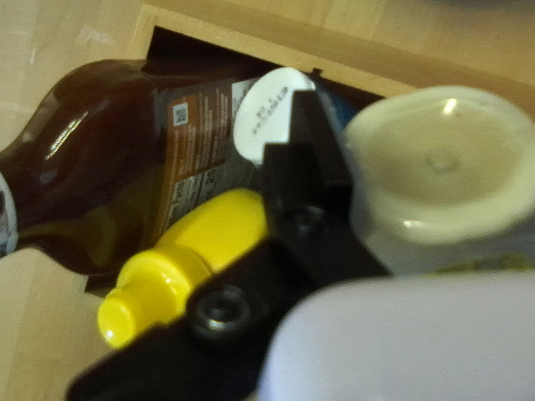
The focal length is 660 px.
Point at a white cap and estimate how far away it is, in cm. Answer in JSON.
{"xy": [265, 110], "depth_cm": 26.4}
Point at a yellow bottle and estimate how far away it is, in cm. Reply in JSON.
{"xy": [219, 230], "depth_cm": 26.4}
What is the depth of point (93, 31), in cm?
33.6
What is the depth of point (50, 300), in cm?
38.8
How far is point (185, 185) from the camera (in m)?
0.273
